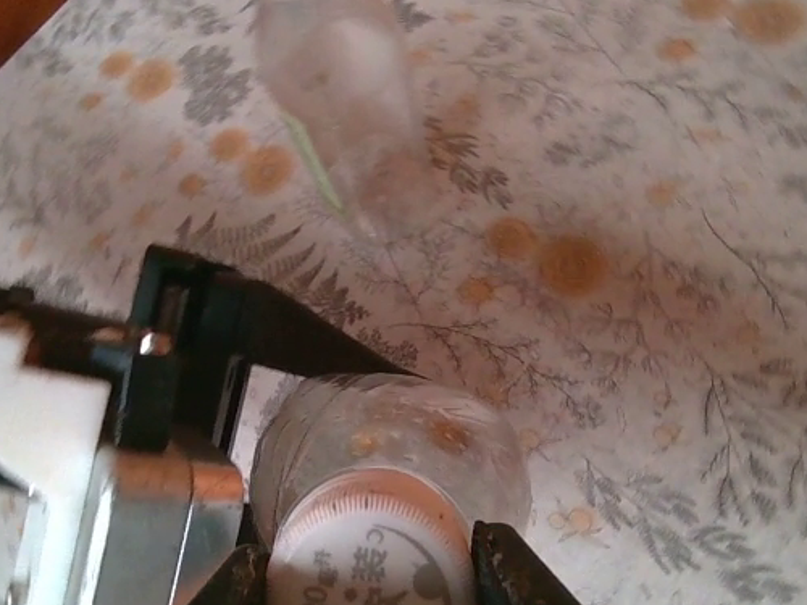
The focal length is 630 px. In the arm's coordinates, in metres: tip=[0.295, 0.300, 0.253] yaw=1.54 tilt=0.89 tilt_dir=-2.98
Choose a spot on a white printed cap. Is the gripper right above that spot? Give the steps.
White printed cap: at (360, 581)
Spot straight below the gripper: (477, 599)
Gap right in the image ≈ 0.002 m
Gap up in the image ≈ -0.004 m
Image right, in the arm's axes = (cos(yaw), sin(yaw)) = (cos(1.54), sin(1.54)) = (0.031, 1.000)
Image up, in the arm's axes = (-sin(yaw), cos(yaw)) = (-1.000, 0.031)
Move = gap right × image right + gap up × image up = 0.002 × (0.031, 1.000) + (-0.004) × (-1.000, 0.031) = (0.004, 0.002) m
Target = tip + move = (0.295, 0.300) + (0.004, 0.002) = (0.299, 0.302) m
Length of the move = √(0.004² + 0.002²) = 0.004 m
Lined up (within 0.02 m)? 0.004 < 0.02, so yes
